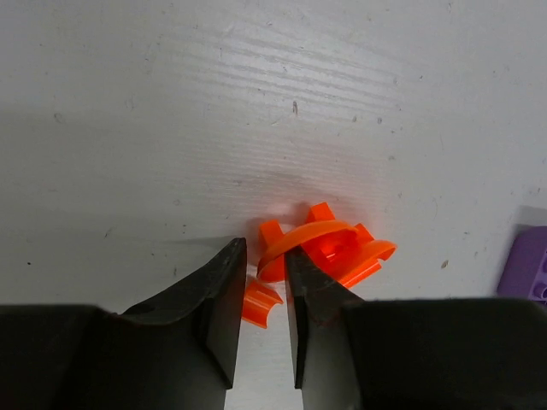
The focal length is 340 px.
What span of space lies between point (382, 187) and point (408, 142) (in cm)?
2.6

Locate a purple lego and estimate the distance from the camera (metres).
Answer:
[526, 260], 0.205 metres

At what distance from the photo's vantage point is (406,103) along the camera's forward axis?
6.30 inches

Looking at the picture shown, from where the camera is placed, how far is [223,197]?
5.62 inches

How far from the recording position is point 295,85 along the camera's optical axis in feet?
0.461

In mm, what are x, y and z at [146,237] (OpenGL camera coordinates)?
(-53, -11, -136)

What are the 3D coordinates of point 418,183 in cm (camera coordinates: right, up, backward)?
(7.5, 1.4, -17.5)

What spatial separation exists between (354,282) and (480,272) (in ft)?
0.364

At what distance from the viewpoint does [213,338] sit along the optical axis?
0.081 metres

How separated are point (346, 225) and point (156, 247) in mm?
80

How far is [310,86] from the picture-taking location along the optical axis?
0.468 ft

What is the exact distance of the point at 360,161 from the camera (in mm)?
160

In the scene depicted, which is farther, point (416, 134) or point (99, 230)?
point (416, 134)

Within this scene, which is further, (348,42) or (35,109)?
(348,42)

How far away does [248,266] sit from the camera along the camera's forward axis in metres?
0.155

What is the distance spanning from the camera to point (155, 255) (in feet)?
0.459

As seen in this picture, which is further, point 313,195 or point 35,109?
point 313,195

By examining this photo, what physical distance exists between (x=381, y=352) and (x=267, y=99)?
12.3 centimetres
